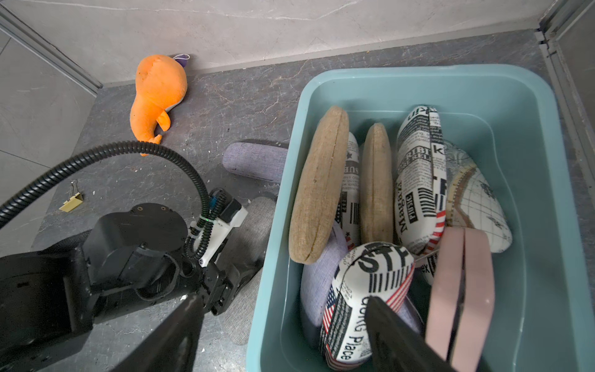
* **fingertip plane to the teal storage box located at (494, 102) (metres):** 0.168
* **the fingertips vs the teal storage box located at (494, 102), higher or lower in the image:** lower
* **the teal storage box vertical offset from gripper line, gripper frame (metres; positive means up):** 0.064
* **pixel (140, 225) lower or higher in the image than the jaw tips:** higher
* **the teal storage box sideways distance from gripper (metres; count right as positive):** 0.214
